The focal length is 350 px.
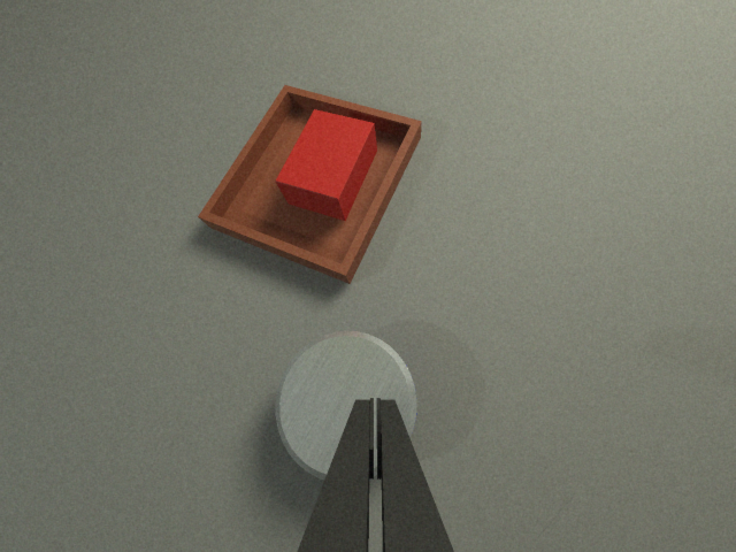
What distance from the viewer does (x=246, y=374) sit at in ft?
0.815

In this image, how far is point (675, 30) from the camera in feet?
1.031

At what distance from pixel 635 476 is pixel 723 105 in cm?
30.1

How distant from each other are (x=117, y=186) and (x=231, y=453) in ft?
0.859

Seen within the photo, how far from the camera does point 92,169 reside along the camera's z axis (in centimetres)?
33.2

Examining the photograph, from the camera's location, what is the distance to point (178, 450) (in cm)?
23.6

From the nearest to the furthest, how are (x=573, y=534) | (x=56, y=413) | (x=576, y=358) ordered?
1. (x=573, y=534)
2. (x=576, y=358)
3. (x=56, y=413)

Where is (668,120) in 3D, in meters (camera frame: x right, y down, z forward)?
(0.246, -0.128, 0.283)

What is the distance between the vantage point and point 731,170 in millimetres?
262

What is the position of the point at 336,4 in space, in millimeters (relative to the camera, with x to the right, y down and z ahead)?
(-34, -296, 377)

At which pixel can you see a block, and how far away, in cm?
[328,163], 26.0 cm

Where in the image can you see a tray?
[296,224]

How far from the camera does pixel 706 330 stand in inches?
8.91

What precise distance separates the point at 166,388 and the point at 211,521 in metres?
0.094

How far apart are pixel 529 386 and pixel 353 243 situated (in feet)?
0.504

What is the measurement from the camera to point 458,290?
25.3 cm

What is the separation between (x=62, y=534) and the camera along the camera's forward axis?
8.87 inches

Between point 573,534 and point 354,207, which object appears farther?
point 354,207

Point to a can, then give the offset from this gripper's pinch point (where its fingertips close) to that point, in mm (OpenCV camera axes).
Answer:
[332, 392], offset (-23, 19, 76)
